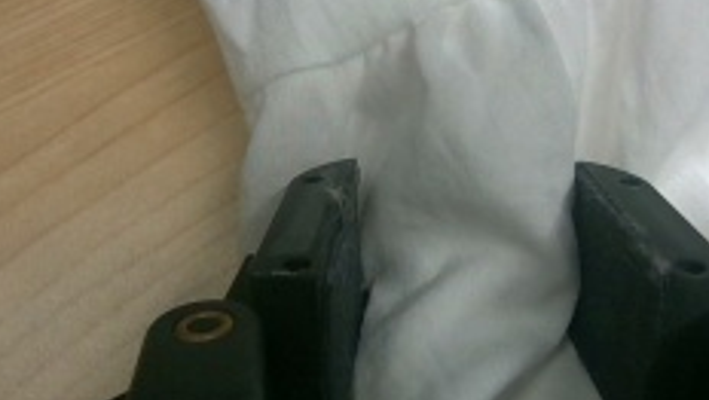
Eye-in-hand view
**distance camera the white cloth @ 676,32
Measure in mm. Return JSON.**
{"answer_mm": 152}

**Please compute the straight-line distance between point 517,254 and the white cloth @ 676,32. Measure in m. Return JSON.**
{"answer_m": 0.082}

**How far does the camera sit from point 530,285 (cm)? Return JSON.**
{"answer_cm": 10.7}

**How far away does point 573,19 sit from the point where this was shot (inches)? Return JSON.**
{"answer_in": 5.8}

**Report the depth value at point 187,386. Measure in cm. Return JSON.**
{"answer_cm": 6.4}

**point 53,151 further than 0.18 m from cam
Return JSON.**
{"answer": false}

